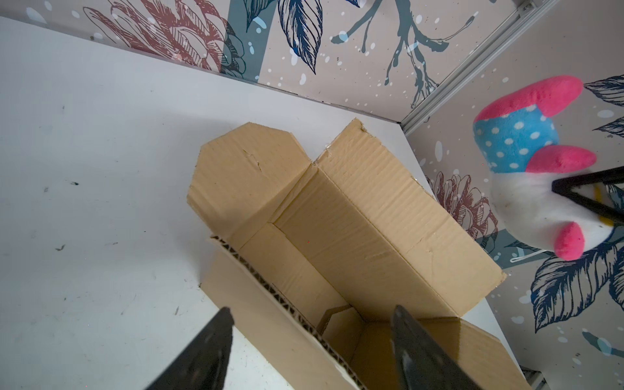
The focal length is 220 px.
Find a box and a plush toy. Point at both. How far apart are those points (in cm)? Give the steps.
Box: pixel (341, 244), depth ≈ 29.3 cm
Plush toy: pixel (516, 137), depth ≈ 25.4 cm
Difference in the image plane ≈ 23.5 cm
Depth difference = 29.3 - 25.4 = 3.9 cm
Straight-line distance = √(difference in the image plane² + depth difference²) = √(23.5² + 3.9²) = 23.8 cm
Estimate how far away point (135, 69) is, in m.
0.381
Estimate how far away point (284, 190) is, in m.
0.222
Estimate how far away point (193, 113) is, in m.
0.397
